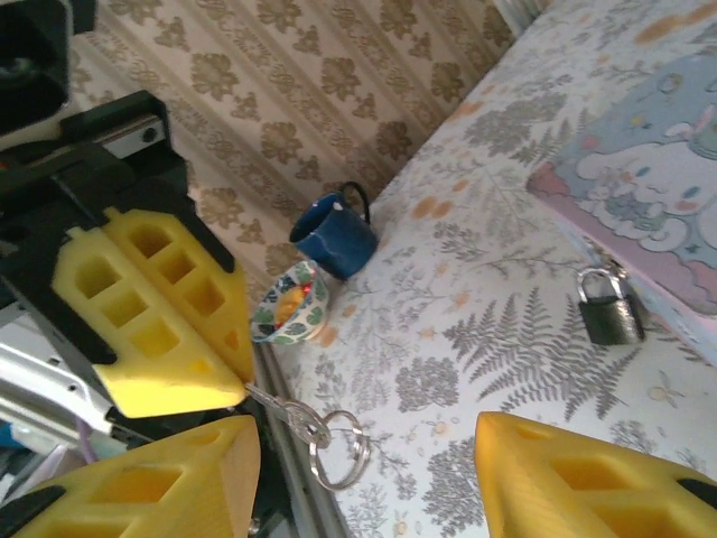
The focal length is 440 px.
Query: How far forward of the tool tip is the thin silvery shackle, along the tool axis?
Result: 0.171 metres
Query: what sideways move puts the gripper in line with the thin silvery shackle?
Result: 0.136 metres right
